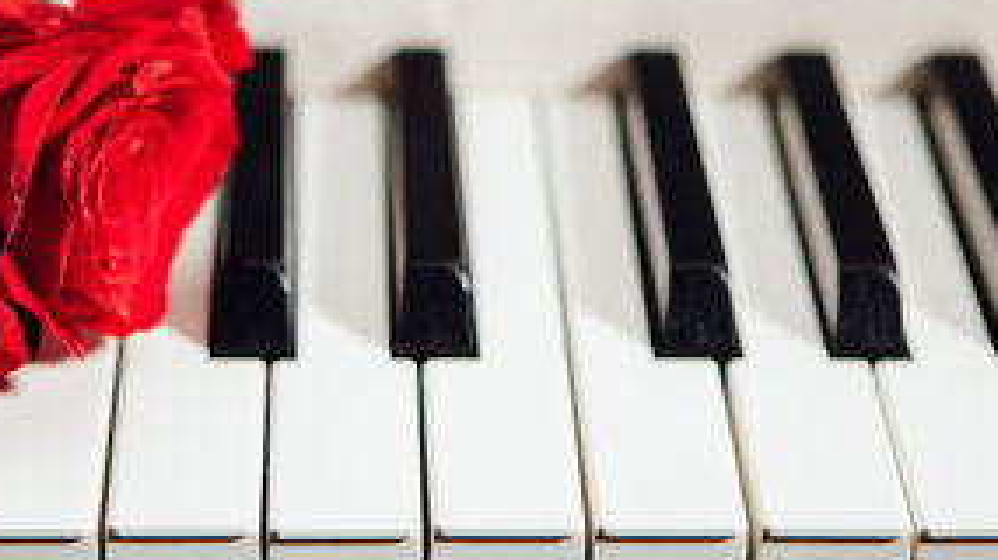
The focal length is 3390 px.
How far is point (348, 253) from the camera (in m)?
0.59
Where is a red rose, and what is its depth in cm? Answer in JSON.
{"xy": [8, 145], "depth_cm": 52.4}
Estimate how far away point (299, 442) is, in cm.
54.7
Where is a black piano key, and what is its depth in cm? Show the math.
Pixel: (674, 215)
Edges: (646, 54), (702, 355)
Span in pixels = sqrt((702 - 646)**2 + (355 - 54)**2) = 306 px
Real span ~ 5.3 cm
Distance from the camera = focal length * real span / span in pixels = 3390 * 5.3 / 306 = 58.7 cm
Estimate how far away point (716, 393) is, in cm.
56.1
